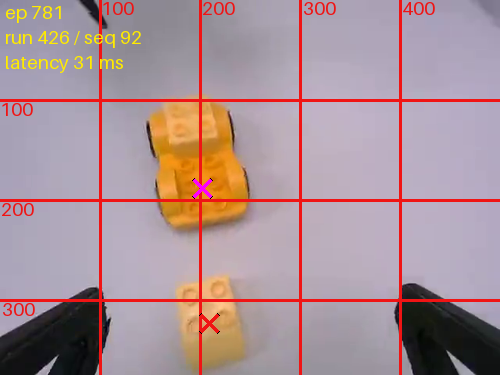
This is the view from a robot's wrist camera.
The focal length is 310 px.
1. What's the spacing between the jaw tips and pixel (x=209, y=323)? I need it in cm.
8.5cm
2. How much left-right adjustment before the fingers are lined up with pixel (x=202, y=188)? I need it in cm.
3.2cm to the left
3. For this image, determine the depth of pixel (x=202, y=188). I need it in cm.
19.9cm
